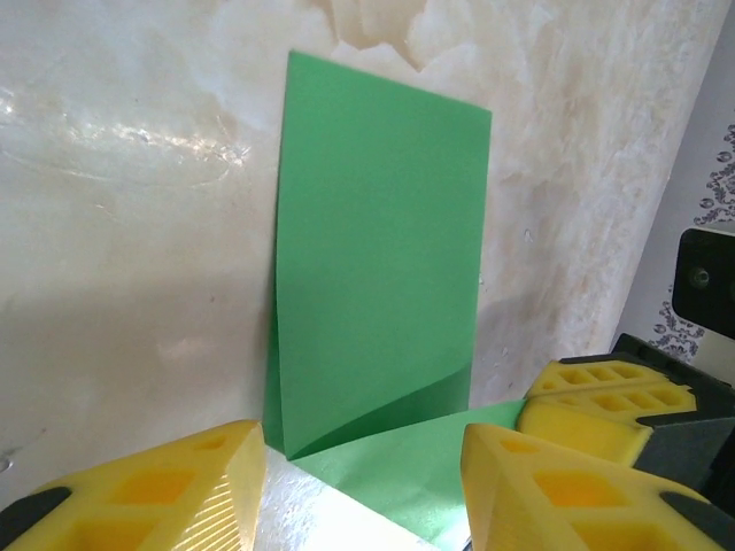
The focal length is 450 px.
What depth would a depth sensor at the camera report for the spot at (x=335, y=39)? 105 mm
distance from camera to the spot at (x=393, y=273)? 149 mm
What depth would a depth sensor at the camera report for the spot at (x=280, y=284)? 114 mm
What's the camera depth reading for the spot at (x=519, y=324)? 276 mm
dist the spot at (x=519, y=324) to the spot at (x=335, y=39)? 217 mm
